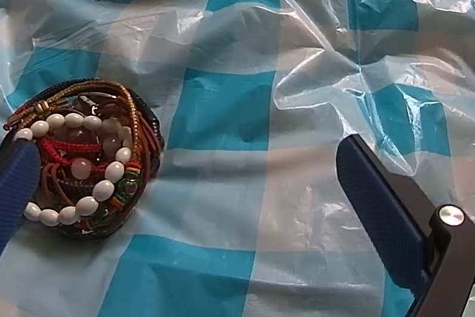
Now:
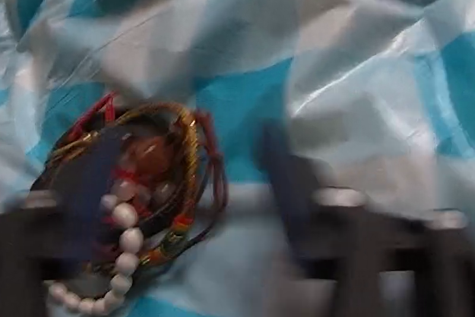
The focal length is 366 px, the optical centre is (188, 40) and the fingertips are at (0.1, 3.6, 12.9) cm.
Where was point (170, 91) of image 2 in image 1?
[164, 74]
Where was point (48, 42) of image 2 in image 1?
[41, 5]
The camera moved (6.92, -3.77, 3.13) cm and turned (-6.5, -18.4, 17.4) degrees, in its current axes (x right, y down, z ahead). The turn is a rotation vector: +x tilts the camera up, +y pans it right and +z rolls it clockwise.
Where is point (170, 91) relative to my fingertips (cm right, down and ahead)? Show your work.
In image 1: (164, 74)
Lens distortion: small
With the camera's turn undone = (164, 74) rotated by (6.5, 18.4, -17.4) degrees = (287, 21)
Shift in x = 287 − 170 = 117 px
Pixels from centre = 287 − 188 = 99 px
Depth = (focal length × move right − pixels from centre × move ahead) / shift = (366 × 6.92 − 99 × 3.13) / 117 = (2532.72 − 309.87) / 117 = 2222.85 / 117 = 19.0 cm
Right of the camera = (x − centre x) × depth / focal length = (170 − 188) × 19.0 / 366 = -0.9 cm
Down from the camera = (y − centre y) × depth / focal length = (91 − 40) × 19.0 / 366 = 2.6 cm
From the fingertips = (right, down, depth) − fingertips = (-0.9, 2.6, 19.0) − (0.1, 3.6, 12.9) = (-1.0, -1.0, 6.1) cm
Between the fingers? no
